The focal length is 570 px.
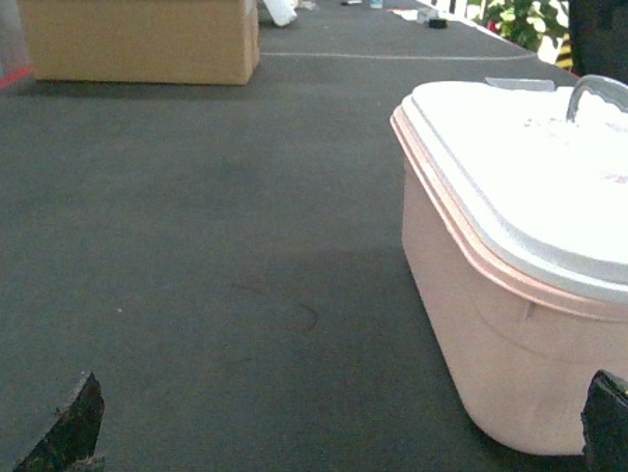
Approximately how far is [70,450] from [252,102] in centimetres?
105.2

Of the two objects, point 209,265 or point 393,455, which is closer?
point 393,455

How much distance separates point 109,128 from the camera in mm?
937

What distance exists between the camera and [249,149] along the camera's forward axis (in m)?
0.863

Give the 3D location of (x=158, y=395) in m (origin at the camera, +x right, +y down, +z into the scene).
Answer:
(-0.111, 0.114, 0.394)

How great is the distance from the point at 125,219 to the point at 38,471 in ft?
1.946

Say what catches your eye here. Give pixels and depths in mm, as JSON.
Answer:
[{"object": "box", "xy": [495, 324], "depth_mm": 313}]

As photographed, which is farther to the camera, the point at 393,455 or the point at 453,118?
the point at 453,118

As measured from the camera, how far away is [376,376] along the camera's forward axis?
419 mm

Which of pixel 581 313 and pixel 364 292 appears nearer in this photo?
pixel 581 313

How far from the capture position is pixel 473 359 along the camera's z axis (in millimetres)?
347

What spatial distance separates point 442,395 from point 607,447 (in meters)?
0.321

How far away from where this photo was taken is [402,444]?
14.30 inches

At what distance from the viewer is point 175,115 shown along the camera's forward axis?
100.3cm

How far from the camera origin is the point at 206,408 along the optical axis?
385 millimetres

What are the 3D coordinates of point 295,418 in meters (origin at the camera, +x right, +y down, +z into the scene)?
(-0.013, 0.125, 0.381)

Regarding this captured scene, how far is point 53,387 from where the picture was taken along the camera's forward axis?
0.397 metres

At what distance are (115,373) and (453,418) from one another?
247 millimetres
